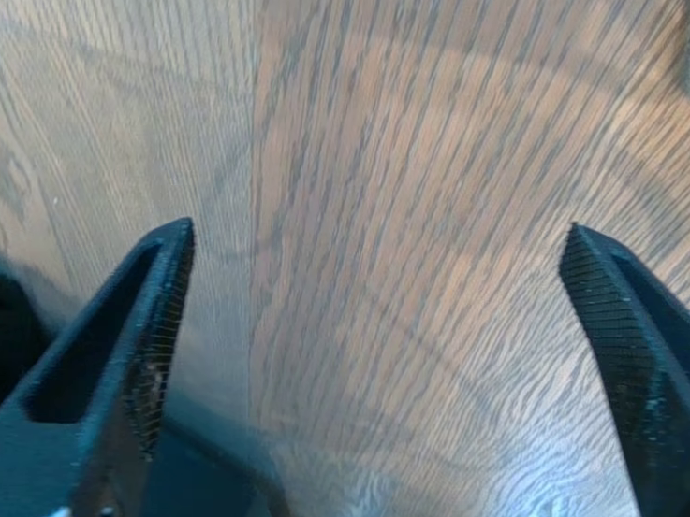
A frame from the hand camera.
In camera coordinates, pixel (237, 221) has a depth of 0.306 metres.
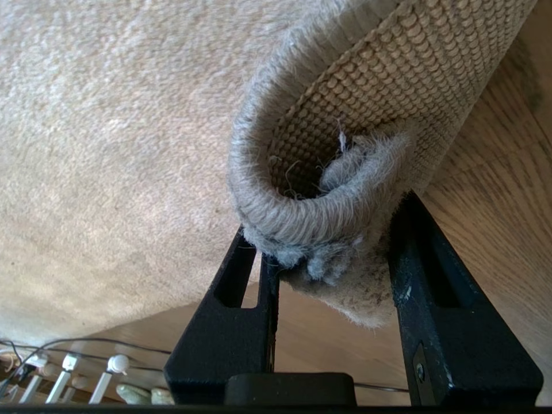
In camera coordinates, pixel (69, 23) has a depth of 0.215 metres.
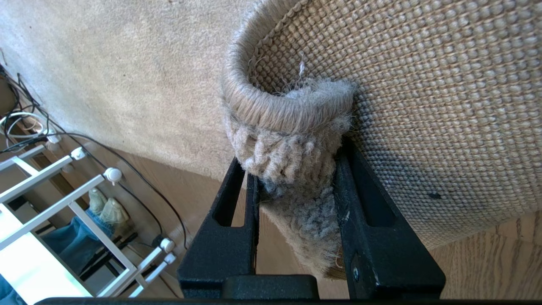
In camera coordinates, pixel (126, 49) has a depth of 0.425 metres.
